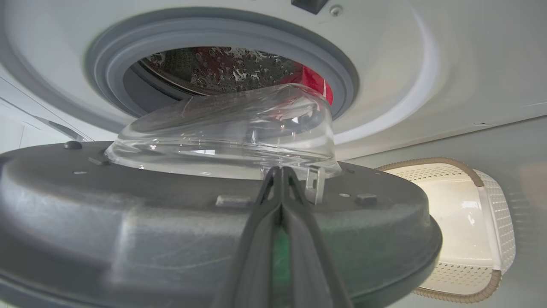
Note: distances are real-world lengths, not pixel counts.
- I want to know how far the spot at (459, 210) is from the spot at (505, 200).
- about 6.9 cm
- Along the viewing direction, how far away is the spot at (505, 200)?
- about 33.8 cm
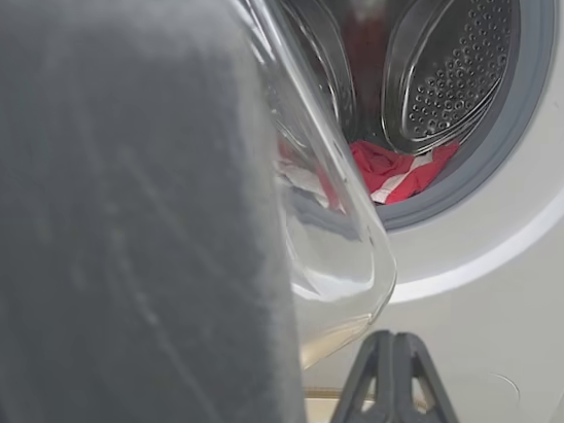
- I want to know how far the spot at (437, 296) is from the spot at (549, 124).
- about 18.4 cm
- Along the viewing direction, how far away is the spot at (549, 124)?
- about 37.7 cm
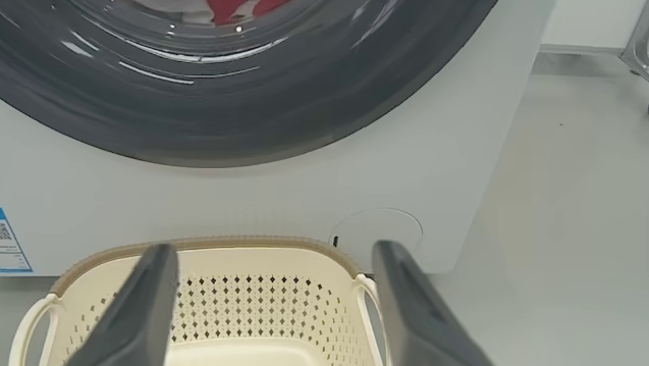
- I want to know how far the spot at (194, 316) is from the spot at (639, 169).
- about 75.4 cm
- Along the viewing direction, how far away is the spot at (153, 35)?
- about 37.9 cm
